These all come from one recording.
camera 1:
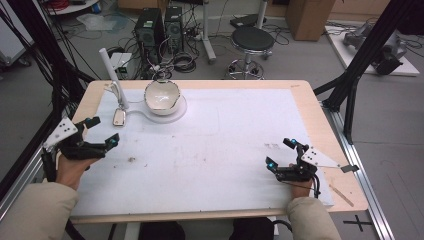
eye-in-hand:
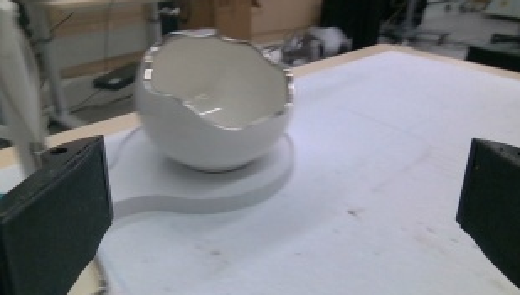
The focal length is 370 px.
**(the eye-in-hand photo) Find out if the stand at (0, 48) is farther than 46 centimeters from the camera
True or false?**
false

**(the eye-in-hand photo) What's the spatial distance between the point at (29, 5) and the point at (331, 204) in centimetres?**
149.4 centimeters

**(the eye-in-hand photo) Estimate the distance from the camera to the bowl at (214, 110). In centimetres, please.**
35.4 centimeters

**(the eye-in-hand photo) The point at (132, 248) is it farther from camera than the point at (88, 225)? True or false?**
true

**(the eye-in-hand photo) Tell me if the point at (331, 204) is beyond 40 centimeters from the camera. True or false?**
false

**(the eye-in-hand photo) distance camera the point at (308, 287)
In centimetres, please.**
23.5 centimeters

